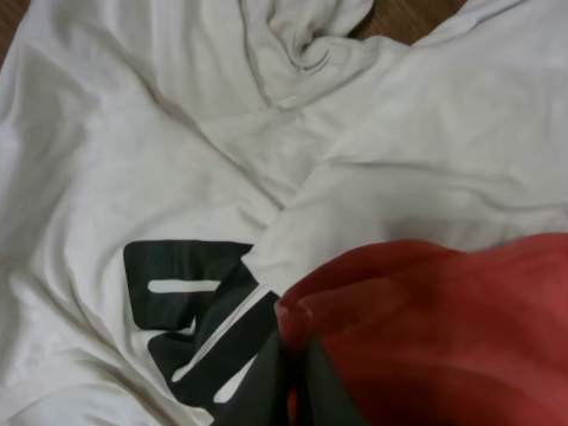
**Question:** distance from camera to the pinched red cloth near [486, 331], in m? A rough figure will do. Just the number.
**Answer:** 0.18

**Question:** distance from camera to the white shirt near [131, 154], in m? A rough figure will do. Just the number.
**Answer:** 0.18

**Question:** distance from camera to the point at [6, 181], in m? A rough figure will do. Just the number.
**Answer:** 0.16

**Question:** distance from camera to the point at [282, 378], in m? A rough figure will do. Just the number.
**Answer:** 0.07

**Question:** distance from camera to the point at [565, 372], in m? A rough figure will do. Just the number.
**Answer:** 0.18

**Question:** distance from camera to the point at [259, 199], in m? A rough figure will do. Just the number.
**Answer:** 0.18

